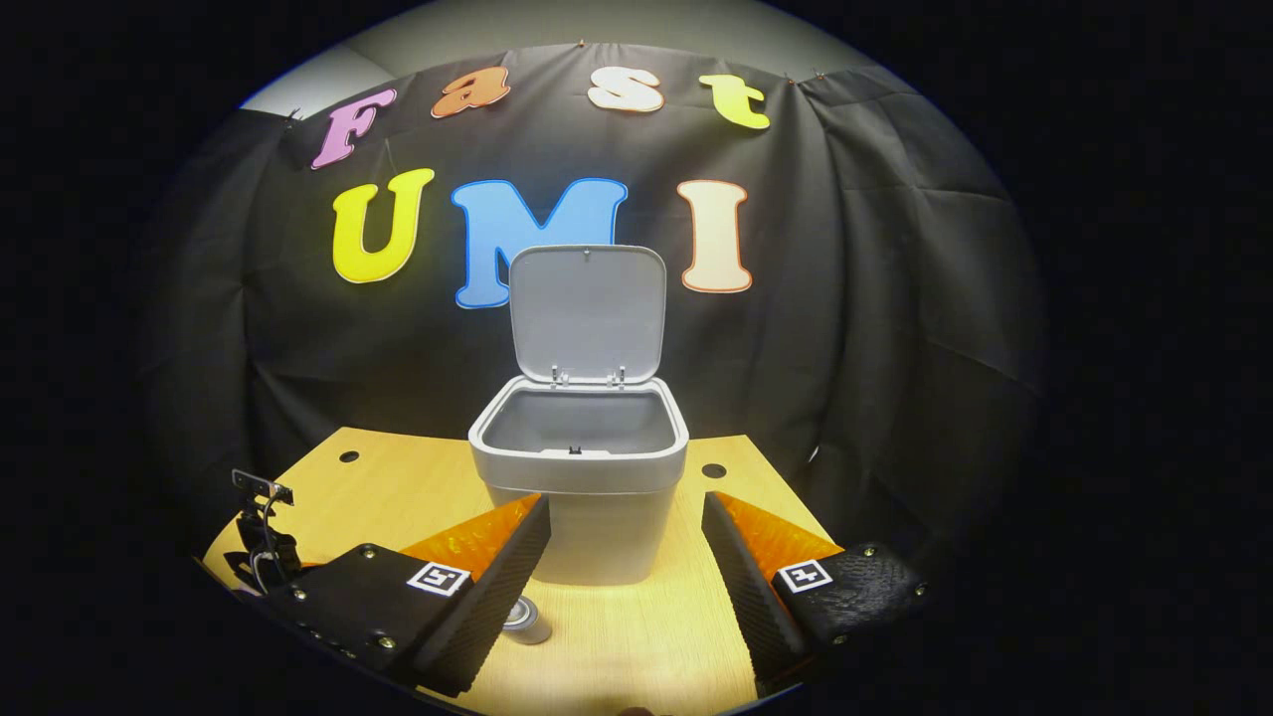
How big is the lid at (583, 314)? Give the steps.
True span: about 19.7 cm
Edges: (511, 314), (663, 314)
Span in pixels = 663 - 511 = 152 px
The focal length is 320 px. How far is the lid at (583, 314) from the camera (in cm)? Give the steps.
Distance = focal length * true span / span in pixels = 320 * 19.7 / 152 = 41.5 cm
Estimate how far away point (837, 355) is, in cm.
78.1
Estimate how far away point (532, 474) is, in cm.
24.5
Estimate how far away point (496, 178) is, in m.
0.519
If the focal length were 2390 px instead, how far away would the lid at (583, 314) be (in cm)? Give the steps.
Distance = focal length * true span / span in pixels = 2390 * 19.7 / 152 = 309.8 cm
